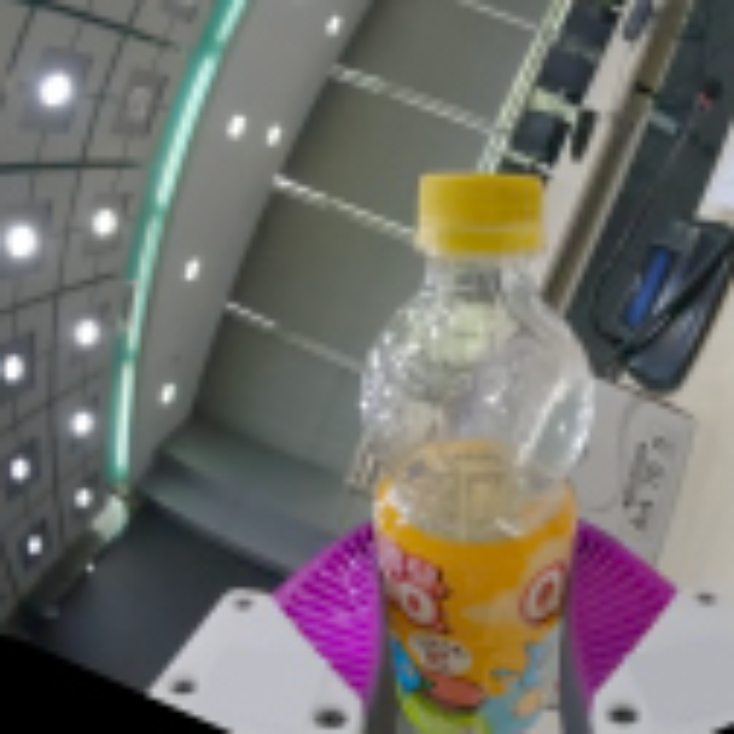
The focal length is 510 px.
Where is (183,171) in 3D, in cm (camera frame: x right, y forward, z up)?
(-137.1, 328.7, 133.2)

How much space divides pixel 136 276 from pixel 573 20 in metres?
4.793

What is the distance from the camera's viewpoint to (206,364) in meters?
5.525

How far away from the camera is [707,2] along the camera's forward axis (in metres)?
1.754

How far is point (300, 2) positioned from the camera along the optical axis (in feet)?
11.001

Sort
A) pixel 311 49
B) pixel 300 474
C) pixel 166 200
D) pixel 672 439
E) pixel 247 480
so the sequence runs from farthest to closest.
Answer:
pixel 300 474 → pixel 247 480 → pixel 311 49 → pixel 166 200 → pixel 672 439

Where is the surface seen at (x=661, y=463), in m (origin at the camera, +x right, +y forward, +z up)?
(0.269, 0.413, -0.096)

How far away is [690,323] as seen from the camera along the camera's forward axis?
0.470m

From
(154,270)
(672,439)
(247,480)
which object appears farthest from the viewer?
(247,480)

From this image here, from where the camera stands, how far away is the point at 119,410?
3.901 meters

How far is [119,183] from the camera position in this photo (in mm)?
2691

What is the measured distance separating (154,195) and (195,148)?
0.454m

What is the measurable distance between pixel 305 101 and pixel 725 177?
16.340 feet

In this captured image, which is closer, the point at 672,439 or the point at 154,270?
the point at 672,439

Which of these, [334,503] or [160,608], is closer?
[160,608]

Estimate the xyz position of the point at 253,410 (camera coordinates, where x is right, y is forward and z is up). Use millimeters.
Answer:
(-1267, 5523, -486)

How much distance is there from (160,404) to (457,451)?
4945 millimetres

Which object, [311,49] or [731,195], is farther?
[311,49]

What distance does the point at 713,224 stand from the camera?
457 millimetres

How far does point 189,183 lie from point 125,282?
861 mm

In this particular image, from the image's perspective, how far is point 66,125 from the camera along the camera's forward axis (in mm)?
1958

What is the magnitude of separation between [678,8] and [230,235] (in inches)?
164.95

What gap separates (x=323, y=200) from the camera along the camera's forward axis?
5.029 m
